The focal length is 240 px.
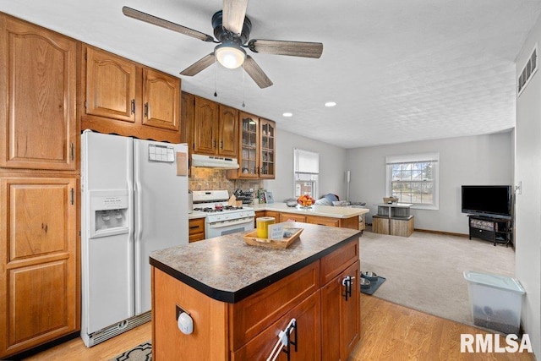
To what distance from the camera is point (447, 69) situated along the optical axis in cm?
236

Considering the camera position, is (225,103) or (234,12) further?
(225,103)

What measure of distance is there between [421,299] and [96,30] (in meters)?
3.91

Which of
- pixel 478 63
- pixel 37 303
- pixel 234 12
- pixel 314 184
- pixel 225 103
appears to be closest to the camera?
pixel 234 12

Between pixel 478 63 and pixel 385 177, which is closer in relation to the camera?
pixel 478 63

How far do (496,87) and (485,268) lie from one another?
99.9 inches

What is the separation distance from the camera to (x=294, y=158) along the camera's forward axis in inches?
212

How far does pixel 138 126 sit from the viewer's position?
7.51ft

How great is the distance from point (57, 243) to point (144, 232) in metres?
0.59

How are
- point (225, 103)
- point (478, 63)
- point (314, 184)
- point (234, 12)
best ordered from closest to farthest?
point (234, 12)
point (478, 63)
point (225, 103)
point (314, 184)

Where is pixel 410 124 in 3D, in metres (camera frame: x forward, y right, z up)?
(4.48, 2.61, 1.04)

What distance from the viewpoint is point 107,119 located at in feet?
6.88

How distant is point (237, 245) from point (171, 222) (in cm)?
120

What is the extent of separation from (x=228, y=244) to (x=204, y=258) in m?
0.27

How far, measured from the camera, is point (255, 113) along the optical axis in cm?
393

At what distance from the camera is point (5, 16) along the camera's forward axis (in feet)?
5.33

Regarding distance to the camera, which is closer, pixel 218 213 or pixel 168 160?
pixel 168 160

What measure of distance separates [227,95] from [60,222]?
218 cm

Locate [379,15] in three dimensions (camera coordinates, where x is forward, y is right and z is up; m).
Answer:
(1.60, 0.73, 1.10)

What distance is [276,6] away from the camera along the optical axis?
1.53m

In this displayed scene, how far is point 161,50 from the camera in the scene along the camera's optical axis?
205 cm

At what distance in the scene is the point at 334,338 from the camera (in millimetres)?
1437

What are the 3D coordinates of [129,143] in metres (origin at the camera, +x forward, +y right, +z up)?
(2.04, -1.20, 0.32)
